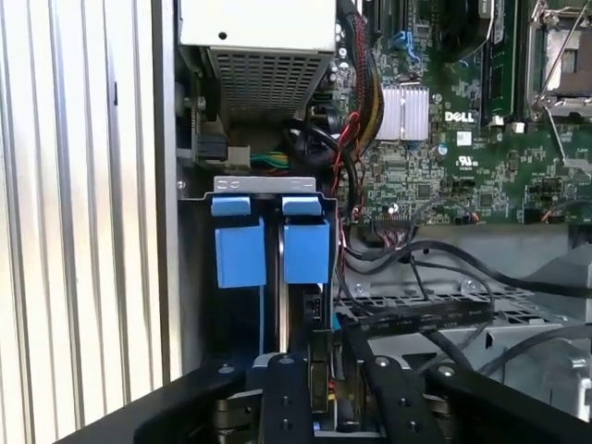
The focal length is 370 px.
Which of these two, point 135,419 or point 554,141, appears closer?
point 135,419

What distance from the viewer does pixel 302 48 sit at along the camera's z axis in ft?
0.485

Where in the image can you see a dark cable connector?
(320, 370)

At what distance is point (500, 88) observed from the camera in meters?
0.294

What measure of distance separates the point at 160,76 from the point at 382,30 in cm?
22.2

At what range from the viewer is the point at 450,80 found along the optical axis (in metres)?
0.306

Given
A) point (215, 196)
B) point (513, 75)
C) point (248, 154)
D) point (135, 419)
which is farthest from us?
point (513, 75)

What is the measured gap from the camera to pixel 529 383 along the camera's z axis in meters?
0.222

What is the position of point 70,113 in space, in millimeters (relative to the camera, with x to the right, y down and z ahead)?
(-178, -90, 287)

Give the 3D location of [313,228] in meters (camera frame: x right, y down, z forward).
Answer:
(0.008, 0.001, 0.159)

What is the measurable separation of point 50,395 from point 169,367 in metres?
0.225

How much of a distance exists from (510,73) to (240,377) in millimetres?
312

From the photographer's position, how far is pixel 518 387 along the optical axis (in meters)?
0.231

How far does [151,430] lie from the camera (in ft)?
0.248

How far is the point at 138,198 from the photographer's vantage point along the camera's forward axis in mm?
300

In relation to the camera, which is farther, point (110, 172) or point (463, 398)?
point (110, 172)

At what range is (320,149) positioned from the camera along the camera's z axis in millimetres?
247

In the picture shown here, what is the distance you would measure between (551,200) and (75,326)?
1.399 feet
